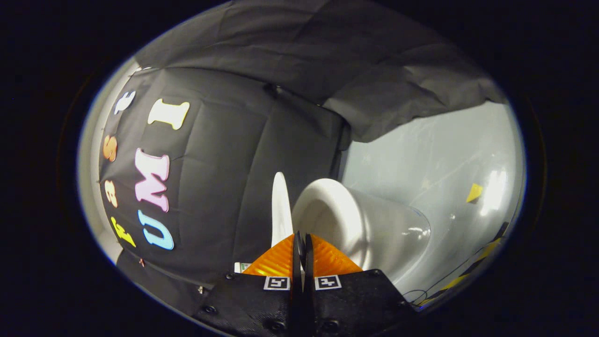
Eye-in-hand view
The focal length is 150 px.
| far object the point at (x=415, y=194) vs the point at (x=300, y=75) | point at (x=300, y=75) |
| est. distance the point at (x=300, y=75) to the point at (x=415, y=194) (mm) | 748 |
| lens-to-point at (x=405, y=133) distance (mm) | 515 |
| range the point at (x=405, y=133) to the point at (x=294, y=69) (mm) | 582 |
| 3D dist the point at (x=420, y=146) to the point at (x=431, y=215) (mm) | 287 |
